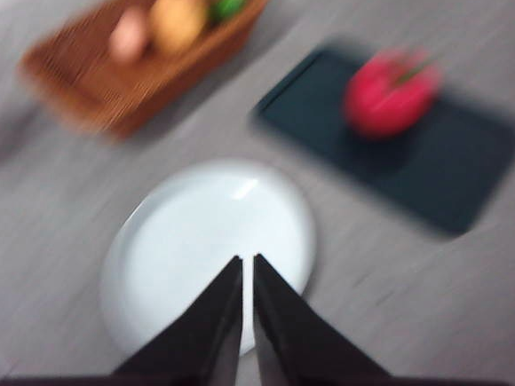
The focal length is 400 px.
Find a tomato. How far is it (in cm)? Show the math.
Position in the image: (393, 89)
Edges: (363, 67), (417, 121)
Span in pixels = sqrt((417 - 363)^2 + (121 - 67)^2) = 76 px
Actual span: about 7.7 cm
Depth = focal length * actual span / span in pixels = 400 * 7.7 / 76 = 40.5 cm
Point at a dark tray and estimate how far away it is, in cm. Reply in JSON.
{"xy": [443, 168], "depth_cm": 40.6}
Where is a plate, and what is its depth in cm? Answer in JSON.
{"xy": [217, 210], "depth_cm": 41.1}
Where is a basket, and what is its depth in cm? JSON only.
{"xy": [99, 95], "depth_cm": 52.9}
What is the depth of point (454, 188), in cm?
39.0
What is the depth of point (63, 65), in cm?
53.1
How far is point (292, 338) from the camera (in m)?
0.077
